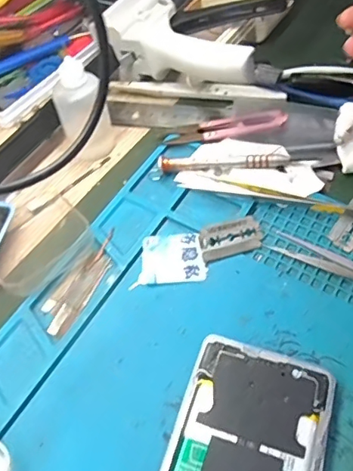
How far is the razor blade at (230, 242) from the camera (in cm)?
33.0
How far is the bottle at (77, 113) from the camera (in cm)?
36.7
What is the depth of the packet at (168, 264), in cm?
32.2
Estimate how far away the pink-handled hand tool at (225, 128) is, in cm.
39.3
